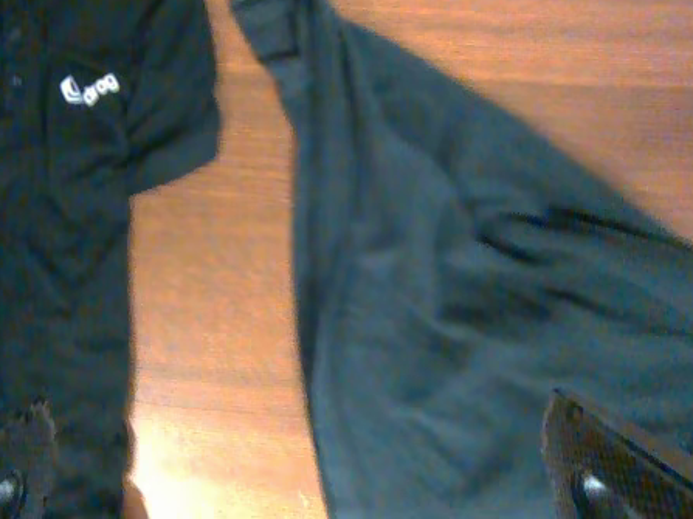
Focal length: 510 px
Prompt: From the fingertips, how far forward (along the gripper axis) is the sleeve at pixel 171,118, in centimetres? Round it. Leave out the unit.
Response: 31

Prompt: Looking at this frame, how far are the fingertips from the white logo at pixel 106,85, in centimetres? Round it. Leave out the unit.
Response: 35

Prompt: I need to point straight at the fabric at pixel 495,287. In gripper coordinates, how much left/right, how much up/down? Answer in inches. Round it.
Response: 6 right and 5 down

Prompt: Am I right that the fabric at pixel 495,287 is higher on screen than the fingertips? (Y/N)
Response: Y

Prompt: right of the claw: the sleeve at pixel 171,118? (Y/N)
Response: N

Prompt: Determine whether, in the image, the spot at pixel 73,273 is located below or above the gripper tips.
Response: above

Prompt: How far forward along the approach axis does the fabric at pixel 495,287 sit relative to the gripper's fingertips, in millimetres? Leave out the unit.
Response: 248

